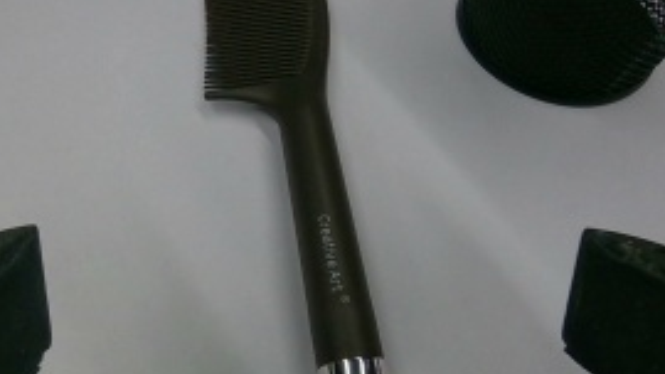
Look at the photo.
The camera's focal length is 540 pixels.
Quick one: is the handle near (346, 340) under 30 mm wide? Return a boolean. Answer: True
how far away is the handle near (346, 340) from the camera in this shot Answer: 14 cm.
